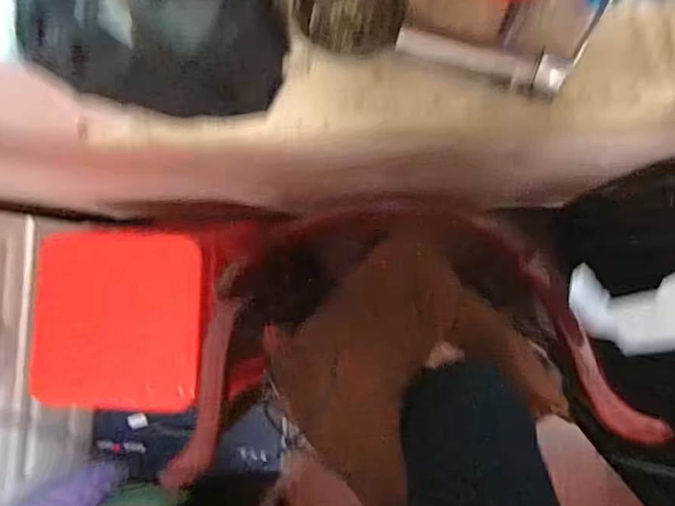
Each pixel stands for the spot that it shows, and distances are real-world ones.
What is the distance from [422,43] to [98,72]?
9.44 inches

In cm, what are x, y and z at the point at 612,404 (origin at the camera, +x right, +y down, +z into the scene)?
(35.6, 19.3, 69.3)

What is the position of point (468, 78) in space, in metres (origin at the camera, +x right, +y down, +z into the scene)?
(0.110, -0.147, 0.434)

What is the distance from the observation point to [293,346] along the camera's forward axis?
1025mm

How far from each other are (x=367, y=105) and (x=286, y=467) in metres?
1.120

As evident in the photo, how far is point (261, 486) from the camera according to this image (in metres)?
1.335

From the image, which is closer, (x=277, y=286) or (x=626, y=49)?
(x=626, y=49)

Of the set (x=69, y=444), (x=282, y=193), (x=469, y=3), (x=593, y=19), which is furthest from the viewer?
(x=69, y=444)

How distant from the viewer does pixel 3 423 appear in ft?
3.504

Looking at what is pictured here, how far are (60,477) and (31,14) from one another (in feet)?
3.673

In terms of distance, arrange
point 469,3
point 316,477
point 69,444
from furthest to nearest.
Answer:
point 316,477 → point 69,444 → point 469,3

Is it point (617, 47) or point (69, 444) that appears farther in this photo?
point (69, 444)

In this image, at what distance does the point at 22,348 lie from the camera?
109.3cm

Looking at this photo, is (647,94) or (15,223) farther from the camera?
(15,223)

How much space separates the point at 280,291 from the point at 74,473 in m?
0.623

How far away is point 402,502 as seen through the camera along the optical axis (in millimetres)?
941

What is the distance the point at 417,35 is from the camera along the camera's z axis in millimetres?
419

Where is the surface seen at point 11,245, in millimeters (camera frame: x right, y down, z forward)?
(-609, -20, 1068)

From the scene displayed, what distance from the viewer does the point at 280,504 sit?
135.2cm

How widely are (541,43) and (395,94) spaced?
127mm

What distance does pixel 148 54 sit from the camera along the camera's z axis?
0.318 metres

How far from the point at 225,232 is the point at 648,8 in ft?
2.542

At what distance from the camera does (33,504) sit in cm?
113.6
